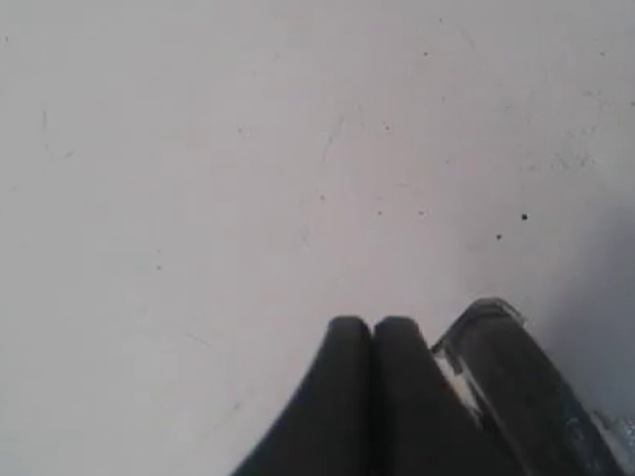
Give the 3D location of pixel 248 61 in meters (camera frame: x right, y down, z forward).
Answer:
(-0.023, -0.059, 0.257)

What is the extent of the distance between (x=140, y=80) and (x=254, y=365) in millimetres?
102

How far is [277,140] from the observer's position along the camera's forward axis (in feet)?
0.832

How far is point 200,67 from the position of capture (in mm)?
260

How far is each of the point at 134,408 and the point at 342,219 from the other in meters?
0.090

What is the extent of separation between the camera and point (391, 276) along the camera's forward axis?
0.244 m

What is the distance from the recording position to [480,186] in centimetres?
23.3

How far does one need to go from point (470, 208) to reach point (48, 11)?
0.160m

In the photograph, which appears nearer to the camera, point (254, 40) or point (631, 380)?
point (631, 380)

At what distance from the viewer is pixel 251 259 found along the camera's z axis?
254 mm

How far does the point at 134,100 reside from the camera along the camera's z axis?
10.41 inches

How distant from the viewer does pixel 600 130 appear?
22.5 cm

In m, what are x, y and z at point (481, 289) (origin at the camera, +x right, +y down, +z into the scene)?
(0.049, 0.015, 0.232)

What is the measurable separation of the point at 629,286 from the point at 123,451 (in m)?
0.164

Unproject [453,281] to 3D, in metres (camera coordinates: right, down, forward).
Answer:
(0.041, 0.013, 0.236)

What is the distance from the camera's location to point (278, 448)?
0.084 m

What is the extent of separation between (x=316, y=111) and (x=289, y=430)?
17.5 cm

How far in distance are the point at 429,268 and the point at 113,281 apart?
104mm

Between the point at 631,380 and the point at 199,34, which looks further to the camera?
the point at 199,34

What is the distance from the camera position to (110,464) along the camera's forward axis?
262 mm
